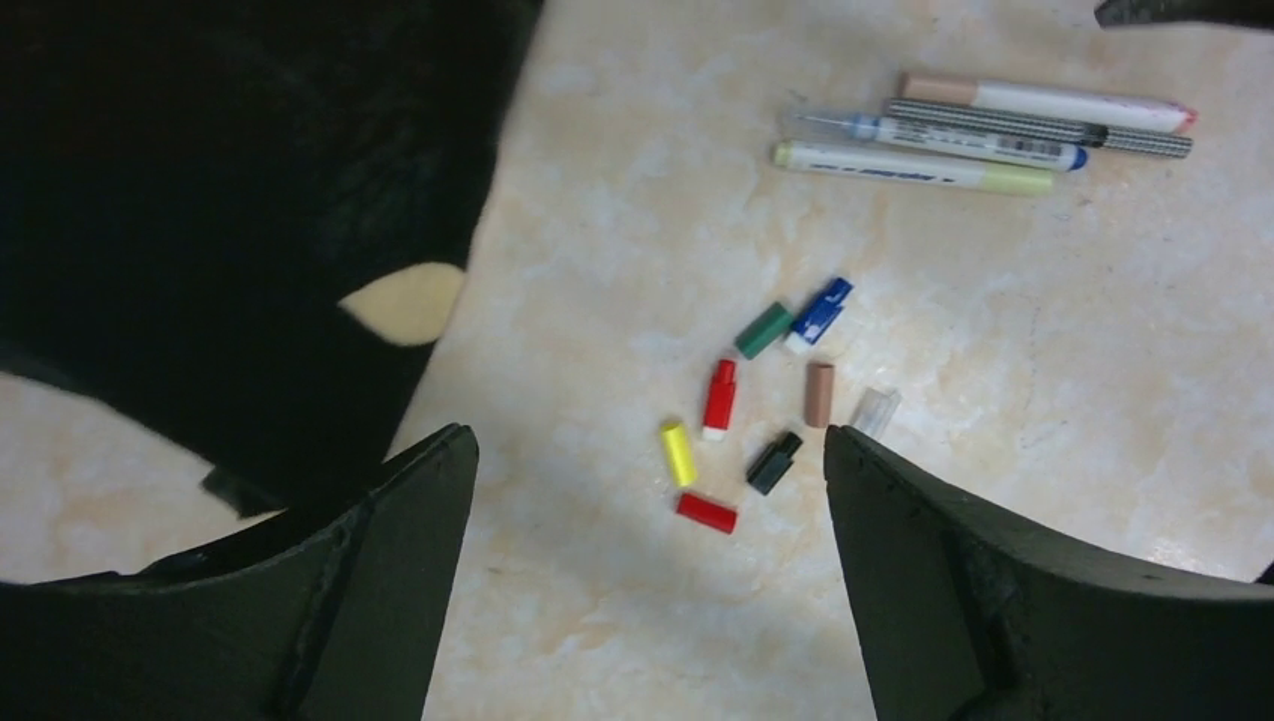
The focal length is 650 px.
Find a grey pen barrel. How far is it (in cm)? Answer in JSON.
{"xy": [993, 120], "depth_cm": 28.6}
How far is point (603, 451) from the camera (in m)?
0.340
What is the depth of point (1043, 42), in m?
0.287
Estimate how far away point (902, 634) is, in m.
0.102
